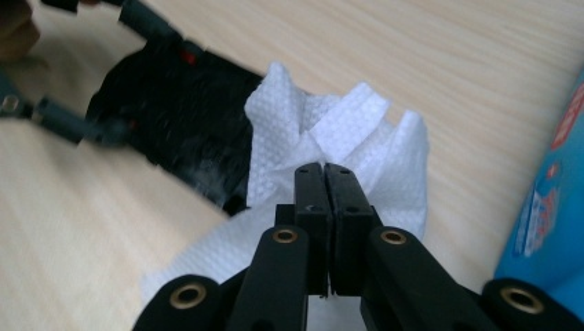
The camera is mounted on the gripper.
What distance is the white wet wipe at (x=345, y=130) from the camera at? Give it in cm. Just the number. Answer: 11.6
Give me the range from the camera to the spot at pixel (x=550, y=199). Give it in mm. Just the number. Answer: 122
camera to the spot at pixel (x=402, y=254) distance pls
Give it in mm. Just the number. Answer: 61
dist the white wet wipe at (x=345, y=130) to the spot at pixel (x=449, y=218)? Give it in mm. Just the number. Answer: 76
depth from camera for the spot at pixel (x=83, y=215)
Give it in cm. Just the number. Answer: 15.5
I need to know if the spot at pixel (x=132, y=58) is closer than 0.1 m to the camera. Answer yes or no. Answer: No.
